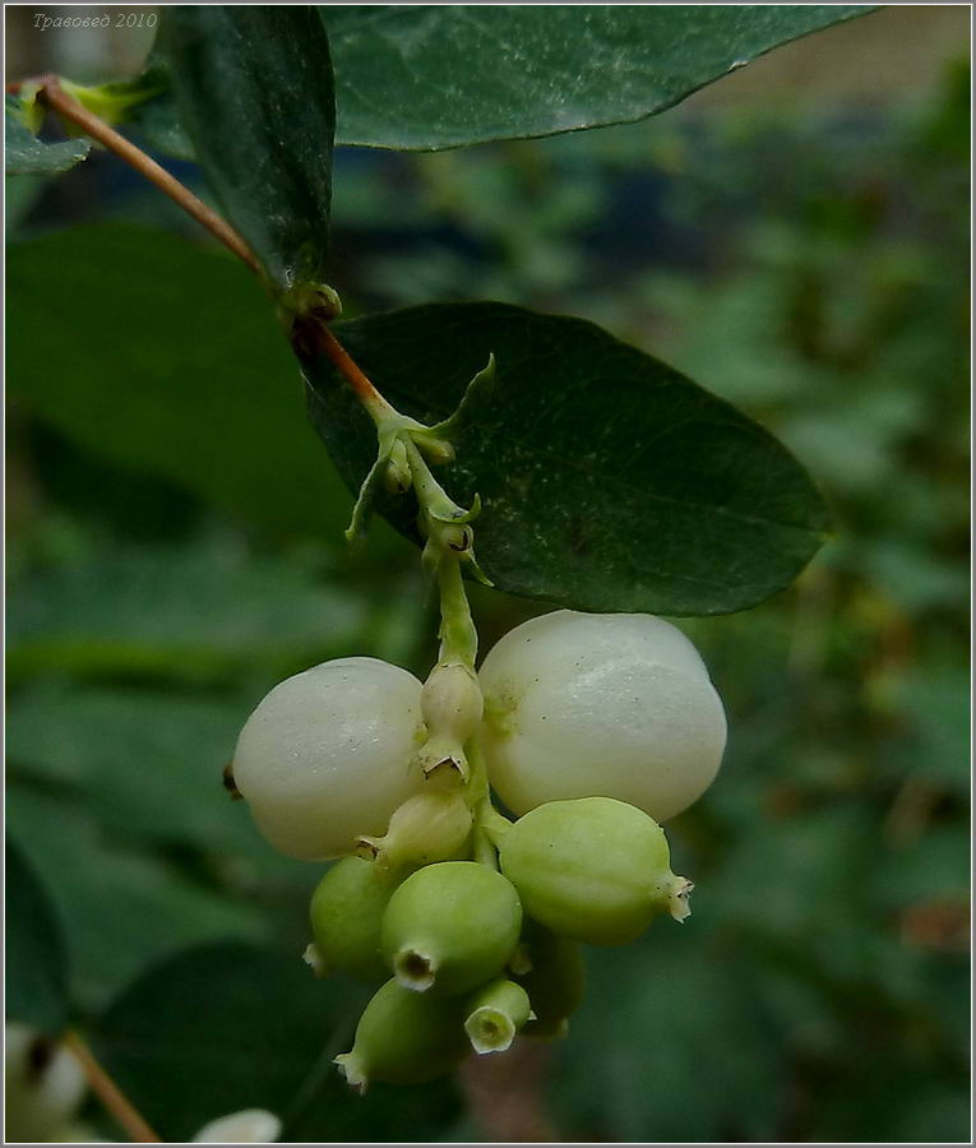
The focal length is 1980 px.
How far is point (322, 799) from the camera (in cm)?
8.8
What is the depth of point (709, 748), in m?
0.091
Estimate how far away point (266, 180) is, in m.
0.089
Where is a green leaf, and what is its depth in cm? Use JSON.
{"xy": [522, 70], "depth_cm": 10.2}
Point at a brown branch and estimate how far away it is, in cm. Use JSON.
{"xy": [213, 225], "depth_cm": 9.8}
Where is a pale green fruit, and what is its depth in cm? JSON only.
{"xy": [600, 712], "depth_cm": 8.9}
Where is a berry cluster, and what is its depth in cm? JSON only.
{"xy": [458, 852], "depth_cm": 8.7}
